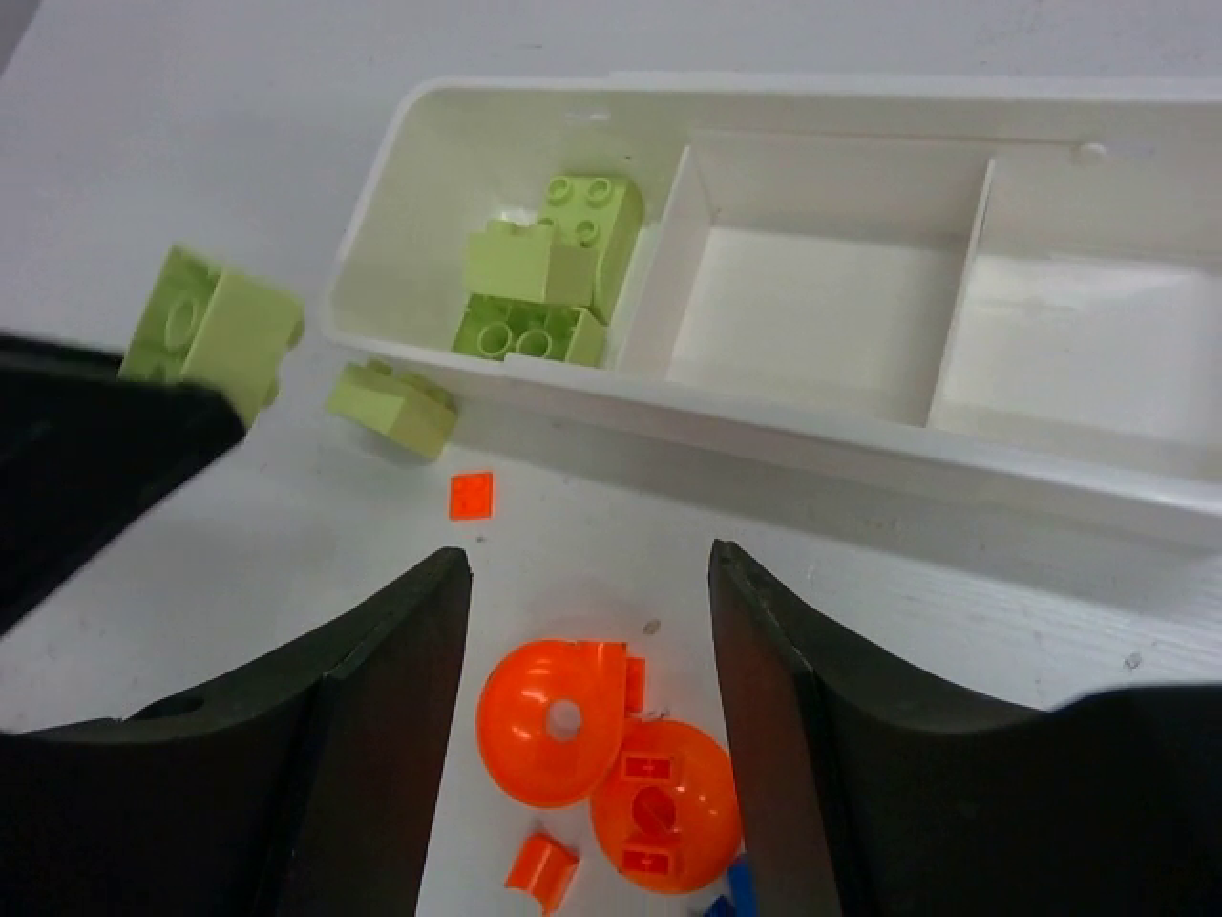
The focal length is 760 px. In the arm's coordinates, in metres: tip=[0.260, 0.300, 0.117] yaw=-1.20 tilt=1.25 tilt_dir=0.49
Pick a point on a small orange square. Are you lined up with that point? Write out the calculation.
Small orange square: pixel (468, 488)
Going straight down, the gripper lands at: (705, 626)
Gap right in the picture ≈ -0.083 m
Gap up in the picture ≈ 0.054 m
Picture right, in the arm's axes = (cos(yaw), sin(yaw)) = (cos(-1.20), sin(-1.20)) = (0.362, -0.932)
Picture up, in the arm's axes = (-sin(yaw), cos(yaw)) = (0.932, 0.362)
Move = gap right × picture right + gap up × picture up = -0.083 × (0.362, -0.932) + 0.054 × (0.932, 0.362) = (0.020, 0.097) m
Goal = tip + move = (0.260, 0.300) + (0.020, 0.097) = (0.280, 0.397) m
Distance to move = √(0.020² + 0.097²) = 0.099 m
Lined up (within 0.02 m)? 0.099 ≥ 0.02, so no
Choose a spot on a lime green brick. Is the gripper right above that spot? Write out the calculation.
Lime green brick: pixel (218, 329)
Going straight down, the gripper lands at: (705, 626)
Gap right in the picture ≈ -0.069 m
Gap up in the picture ≈ 0.048 m
Picture right, in the arm's axes = (cos(yaw), sin(yaw)) = (cos(-1.20), sin(-1.20)) = (0.362, -0.932)
Picture up, in the arm's axes = (-sin(yaw), cos(yaw)) = (0.932, 0.362)
Move = gap right × picture right + gap up × picture up = -0.069 × (0.362, -0.932) + 0.048 × (0.932, 0.362) = (0.020, 0.082) m
Goal = tip + move = (0.260, 0.300) + (0.020, 0.082) = (0.280, 0.382) m
Distance to move = √(0.020² + 0.082²) = 0.084 m
Lined up (within 0.02 m)? 0.084 ≥ 0.02, so no
